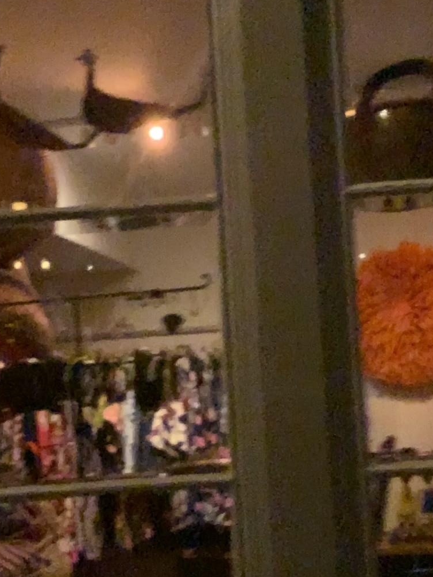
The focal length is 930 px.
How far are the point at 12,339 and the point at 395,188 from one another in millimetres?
1103

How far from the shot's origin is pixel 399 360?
14.3ft

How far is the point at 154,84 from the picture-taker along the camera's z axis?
3.11 metres

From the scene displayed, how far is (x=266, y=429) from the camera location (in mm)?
1492

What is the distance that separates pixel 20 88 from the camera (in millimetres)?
3057

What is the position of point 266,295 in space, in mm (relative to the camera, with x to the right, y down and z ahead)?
(81, 12, 1513)

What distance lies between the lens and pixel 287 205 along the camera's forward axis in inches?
60.2

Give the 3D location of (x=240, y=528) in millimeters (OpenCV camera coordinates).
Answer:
(39, 389, 1485)

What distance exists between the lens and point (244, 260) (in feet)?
5.02

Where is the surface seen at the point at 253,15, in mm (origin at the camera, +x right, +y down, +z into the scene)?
(62, -455, 1574)

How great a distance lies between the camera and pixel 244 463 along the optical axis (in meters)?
1.49

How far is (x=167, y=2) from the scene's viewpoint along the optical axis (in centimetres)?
258

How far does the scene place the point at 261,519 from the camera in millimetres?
1474

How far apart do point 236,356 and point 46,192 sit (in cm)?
136
